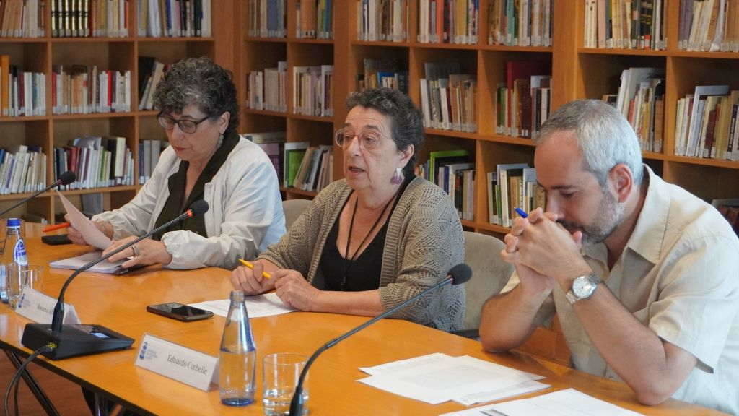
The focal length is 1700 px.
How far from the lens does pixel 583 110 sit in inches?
138

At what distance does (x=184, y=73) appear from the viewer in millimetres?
6017

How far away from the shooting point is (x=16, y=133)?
31.9 ft

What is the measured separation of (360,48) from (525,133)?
171 cm

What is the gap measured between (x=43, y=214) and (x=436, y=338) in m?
5.87

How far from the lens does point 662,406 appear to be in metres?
3.25

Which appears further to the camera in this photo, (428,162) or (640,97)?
(428,162)

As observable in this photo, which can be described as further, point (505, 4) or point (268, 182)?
point (505, 4)

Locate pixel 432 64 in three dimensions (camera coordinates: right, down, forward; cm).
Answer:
(31, -70, 839)

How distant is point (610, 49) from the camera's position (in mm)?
6739

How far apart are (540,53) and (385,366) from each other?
175 inches

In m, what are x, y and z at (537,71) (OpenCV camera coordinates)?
(0.76, -0.62, 7.70)

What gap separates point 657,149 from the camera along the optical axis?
6668 mm

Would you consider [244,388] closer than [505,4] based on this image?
Yes

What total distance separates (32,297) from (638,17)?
3067 millimetres

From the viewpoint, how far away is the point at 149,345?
3685 mm

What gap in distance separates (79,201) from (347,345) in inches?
252

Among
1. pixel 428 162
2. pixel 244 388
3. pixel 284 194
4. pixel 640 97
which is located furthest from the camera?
pixel 284 194

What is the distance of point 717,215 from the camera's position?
11.6ft

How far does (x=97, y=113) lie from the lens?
31.9ft

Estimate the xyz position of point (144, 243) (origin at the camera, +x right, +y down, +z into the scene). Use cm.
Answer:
(-71, 11, 535)

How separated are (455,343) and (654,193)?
2.22 ft

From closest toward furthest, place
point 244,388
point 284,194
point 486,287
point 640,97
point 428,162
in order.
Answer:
1. point 244,388
2. point 486,287
3. point 640,97
4. point 428,162
5. point 284,194
